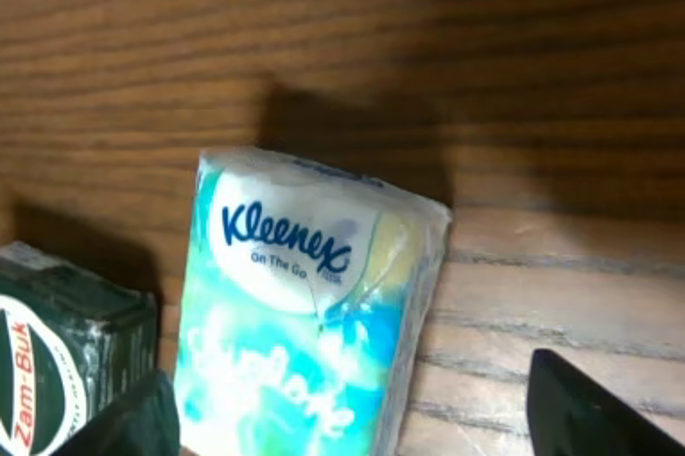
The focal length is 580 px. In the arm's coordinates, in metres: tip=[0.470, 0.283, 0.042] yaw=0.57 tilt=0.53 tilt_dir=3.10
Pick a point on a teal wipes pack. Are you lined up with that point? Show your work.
Teal wipes pack: pixel (316, 248)
Spot straight below the gripper: (386, 363)
Error right in the picture ≈ -0.013 m
Error up in the picture ≈ 0.023 m
Picture right, in the arm's axes = (cos(yaw), sin(yaw)) = (cos(0.57), sin(0.57)) = (0.842, 0.540)
Picture up, in the arm's axes = (-sin(yaw), cos(yaw)) = (-0.540, 0.842)
Move = error right × picture right + error up × picture up = -0.013 × (0.842, 0.540) + 0.023 × (-0.540, 0.842) = (-0.023, 0.012) m
Target = tip + move = (0.470, 0.283) + (-0.023, 0.012) = (0.447, 0.295) m
Length of the move = √((-0.023)² + 0.012²) = 0.026 m
Lined up (within 0.02 m)? 0.026 ≥ 0.02, so no
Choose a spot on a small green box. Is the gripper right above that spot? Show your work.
Small green box: pixel (58, 331)
Spot straight below the gripper: (386, 363)
Error right in the picture ≈ -0.096 m
Error up in the picture ≈ -0.010 m, ignoring height (the point only appears above the landing spot because of the viewpoint)
Picture right, in the arm's axes = (cos(yaw), sin(yaw)) = (cos(0.57), sin(0.57)) = (0.842, 0.540)
Picture up, in the arm's axes = (-sin(yaw), cos(yaw)) = (-0.540, 0.842)
Move = error right × picture right + error up × picture up = -0.096 × (0.842, 0.540) + (-0.010) × (-0.540, 0.842) = (-0.075, -0.060) m
Target = tip + move = (0.470, 0.283) + (-0.075, -0.060) = (0.395, 0.223) m
Length of the move = √((-0.075)² + (-0.060)²) = 0.096 m
Lined up (within 0.02 m)? 0.096 ≥ 0.02, so no
